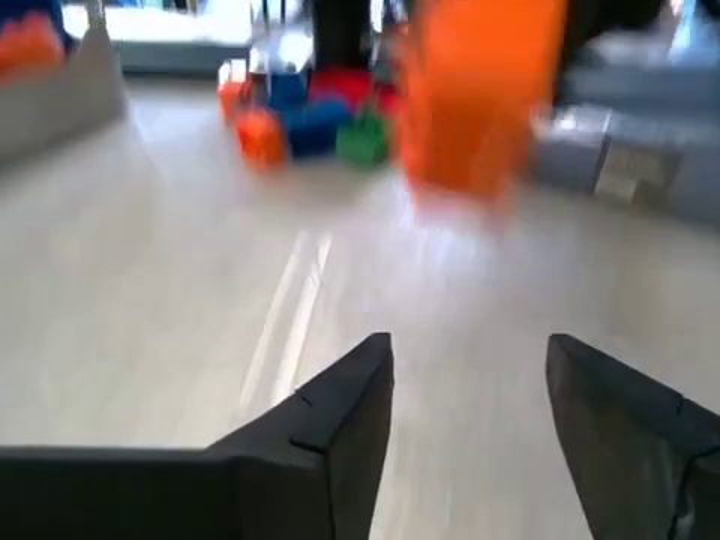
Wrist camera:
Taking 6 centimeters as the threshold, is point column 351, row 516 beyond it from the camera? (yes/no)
Yes.
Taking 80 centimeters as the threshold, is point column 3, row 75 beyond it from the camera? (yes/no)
No.
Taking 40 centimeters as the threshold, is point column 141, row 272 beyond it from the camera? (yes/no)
No.
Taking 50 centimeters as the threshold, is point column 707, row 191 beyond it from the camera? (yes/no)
No.
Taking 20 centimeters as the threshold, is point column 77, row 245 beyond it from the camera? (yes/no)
Yes.
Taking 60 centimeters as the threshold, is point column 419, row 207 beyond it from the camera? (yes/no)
No.
